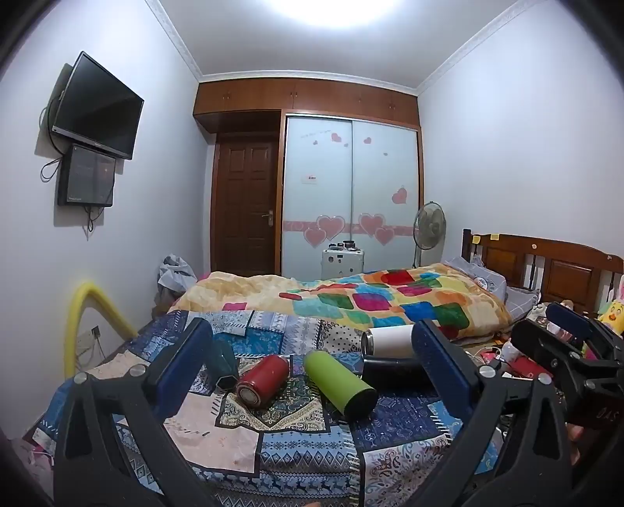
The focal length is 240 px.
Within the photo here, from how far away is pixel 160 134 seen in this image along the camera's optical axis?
5.008ft

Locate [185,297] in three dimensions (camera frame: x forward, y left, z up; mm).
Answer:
(855, 512, -184)

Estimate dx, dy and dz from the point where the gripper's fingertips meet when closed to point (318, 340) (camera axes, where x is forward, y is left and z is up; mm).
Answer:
(605, -20, -250)

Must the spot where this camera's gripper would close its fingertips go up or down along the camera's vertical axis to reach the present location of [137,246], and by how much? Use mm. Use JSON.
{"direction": "up", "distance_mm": 70}

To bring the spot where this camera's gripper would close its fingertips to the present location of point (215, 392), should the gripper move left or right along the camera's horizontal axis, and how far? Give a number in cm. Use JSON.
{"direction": "left", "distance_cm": 18.0}

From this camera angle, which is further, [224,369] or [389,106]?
[389,106]

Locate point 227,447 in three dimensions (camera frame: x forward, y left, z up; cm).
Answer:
(23.6, 11.8, -27.3)

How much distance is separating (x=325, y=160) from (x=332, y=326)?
194.0cm

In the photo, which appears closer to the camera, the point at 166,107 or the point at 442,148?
the point at 166,107

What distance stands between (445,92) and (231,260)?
10.334 feet

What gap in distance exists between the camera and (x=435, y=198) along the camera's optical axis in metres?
2.181

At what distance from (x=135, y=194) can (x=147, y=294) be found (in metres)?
0.763

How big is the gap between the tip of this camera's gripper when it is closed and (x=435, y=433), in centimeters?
33.5

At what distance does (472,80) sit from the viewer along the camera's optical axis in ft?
4.173

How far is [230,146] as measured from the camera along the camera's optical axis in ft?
9.148

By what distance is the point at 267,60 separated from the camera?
6.049 feet

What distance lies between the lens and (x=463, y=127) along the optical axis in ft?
5.135

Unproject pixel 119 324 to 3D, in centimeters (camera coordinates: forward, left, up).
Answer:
(108.4, 120.3, -45.7)

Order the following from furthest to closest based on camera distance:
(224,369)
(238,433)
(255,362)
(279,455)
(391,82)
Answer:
(391,82) > (255,362) > (224,369) > (238,433) > (279,455)

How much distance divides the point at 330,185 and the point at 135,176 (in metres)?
1.781

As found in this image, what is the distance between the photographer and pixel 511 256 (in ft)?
3.769

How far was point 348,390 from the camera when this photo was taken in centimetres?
32.0

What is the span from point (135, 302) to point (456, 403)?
6.099 ft

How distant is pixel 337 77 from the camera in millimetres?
2123

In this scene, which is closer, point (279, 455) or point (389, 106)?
point (279, 455)

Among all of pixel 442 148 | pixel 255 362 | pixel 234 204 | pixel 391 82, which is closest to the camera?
pixel 255 362

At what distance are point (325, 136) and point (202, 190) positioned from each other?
5.394 ft
